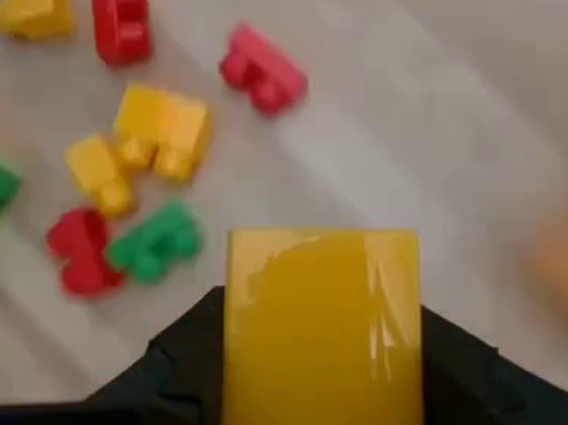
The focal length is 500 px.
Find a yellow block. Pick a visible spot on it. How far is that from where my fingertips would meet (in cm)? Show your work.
Where the fingertips would meet: pixel (315, 304), depth ≈ 10.9 cm
Yellow block: pixel (321, 349), depth ≈ 7.8 cm
Forward = object depth - fingertip depth = 7.8 - 10.9 = -3.1 cm
Right of the fingertips ≈ -0.2 cm
Down from the fingertips ≈ 0.2 cm
Total distance = √(forward² + right² + down²) = √((-3.1)² + (-0.2)² + 0.2²) = 3.1 cm
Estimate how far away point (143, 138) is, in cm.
36.1
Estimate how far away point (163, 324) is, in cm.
38.4
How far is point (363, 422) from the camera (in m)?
0.075
